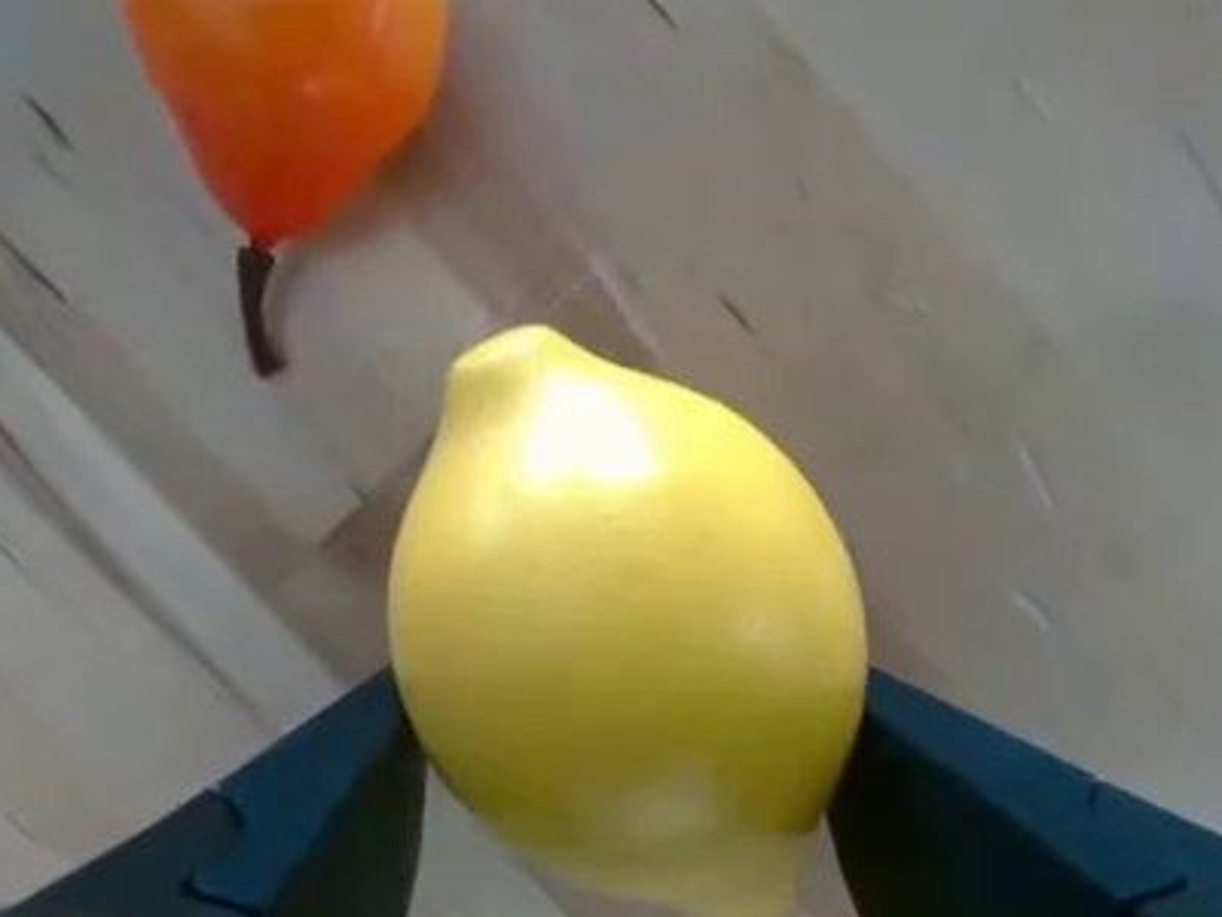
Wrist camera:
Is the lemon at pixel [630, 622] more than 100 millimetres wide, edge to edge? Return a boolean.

false

